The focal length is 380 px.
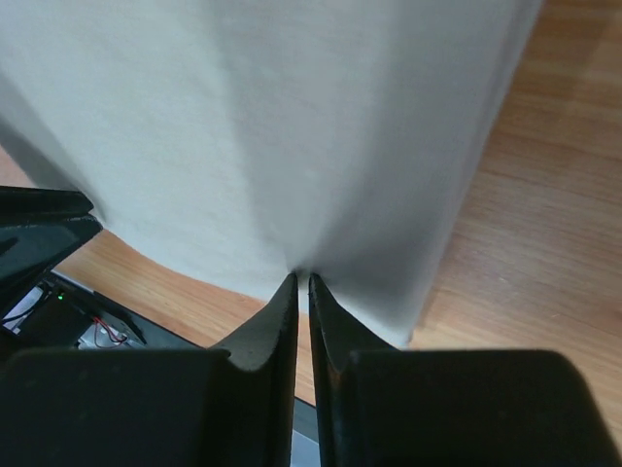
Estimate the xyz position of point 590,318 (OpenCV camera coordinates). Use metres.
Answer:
(0.084, 0.026, 0.109)

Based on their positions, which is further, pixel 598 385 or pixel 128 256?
pixel 128 256

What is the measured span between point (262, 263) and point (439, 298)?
0.077 metres

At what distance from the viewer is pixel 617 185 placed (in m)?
0.079

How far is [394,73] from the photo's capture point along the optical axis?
83 millimetres

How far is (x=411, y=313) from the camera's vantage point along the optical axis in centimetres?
14.8

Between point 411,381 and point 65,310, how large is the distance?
1.693 feet

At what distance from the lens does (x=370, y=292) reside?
0.486ft

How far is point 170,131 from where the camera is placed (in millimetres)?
133

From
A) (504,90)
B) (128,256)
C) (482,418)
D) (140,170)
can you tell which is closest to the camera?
(482,418)

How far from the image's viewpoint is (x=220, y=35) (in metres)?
0.096

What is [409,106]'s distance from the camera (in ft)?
0.285

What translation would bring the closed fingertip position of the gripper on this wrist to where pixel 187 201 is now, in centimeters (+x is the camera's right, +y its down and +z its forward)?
(-5.0, -3.3, 1.2)

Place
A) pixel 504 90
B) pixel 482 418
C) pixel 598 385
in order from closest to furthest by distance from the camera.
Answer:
1. pixel 482 418
2. pixel 504 90
3. pixel 598 385

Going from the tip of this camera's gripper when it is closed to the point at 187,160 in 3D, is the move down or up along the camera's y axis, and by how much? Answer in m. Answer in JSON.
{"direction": "up", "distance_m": 0.047}

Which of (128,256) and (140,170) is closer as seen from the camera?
(140,170)

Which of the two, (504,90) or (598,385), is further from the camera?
(598,385)

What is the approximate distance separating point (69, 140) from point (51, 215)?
0.040 metres

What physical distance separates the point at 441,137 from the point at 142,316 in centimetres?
39.9

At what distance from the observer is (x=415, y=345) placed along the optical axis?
16.9cm

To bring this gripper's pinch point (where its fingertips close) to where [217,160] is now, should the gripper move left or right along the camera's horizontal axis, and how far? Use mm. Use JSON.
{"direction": "left", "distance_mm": 30}

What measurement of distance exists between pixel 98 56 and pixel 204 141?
4.3cm

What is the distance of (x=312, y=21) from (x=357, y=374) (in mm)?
75

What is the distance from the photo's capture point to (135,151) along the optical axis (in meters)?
0.151

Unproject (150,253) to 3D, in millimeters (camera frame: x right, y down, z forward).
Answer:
(-92, 13, 220)

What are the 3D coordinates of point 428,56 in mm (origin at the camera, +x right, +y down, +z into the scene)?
(25, -36, 78)

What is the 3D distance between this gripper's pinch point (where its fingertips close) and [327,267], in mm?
11
